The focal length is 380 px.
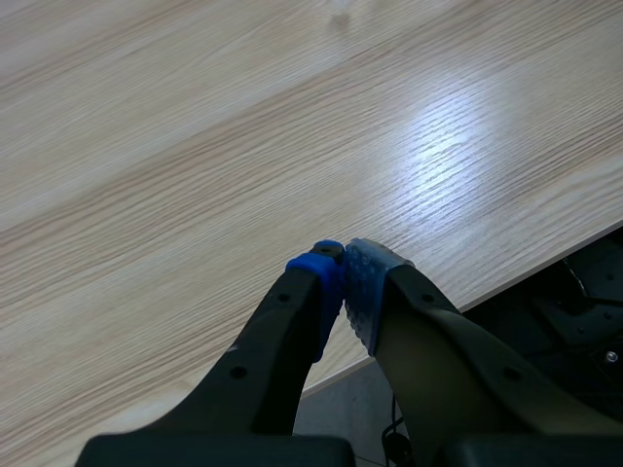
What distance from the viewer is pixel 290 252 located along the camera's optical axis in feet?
0.753

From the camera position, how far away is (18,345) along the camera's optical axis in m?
0.239

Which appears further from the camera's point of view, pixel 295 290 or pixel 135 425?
pixel 135 425

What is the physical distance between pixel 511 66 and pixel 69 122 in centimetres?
35.4

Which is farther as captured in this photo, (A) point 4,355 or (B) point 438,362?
(A) point 4,355

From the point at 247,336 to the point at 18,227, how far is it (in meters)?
0.299

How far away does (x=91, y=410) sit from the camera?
212mm

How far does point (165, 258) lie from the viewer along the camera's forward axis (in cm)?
24.6

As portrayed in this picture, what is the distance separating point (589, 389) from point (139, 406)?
371 mm

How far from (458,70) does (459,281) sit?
156mm

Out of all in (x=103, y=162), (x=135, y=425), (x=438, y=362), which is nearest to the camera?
(x=438, y=362)

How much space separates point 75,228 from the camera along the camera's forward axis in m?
0.273

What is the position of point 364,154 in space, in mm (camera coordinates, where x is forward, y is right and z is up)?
(250, 33, 57)

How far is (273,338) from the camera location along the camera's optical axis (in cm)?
7.3

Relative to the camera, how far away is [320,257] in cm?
10.5

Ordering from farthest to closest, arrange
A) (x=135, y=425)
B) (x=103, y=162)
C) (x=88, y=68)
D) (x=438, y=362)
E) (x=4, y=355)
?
1. (x=88, y=68)
2. (x=103, y=162)
3. (x=4, y=355)
4. (x=135, y=425)
5. (x=438, y=362)

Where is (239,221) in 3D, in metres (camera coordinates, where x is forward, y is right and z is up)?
(0.247, -0.048, 0.013)

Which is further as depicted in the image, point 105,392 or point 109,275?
point 109,275

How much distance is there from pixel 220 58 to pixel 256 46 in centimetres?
3.3

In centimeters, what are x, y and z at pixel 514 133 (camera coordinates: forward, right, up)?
(23.4, 12.3, 6.7)

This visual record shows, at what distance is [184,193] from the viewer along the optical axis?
0.875 feet

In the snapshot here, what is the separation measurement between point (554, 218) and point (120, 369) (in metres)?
0.257

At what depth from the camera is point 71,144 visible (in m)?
0.315
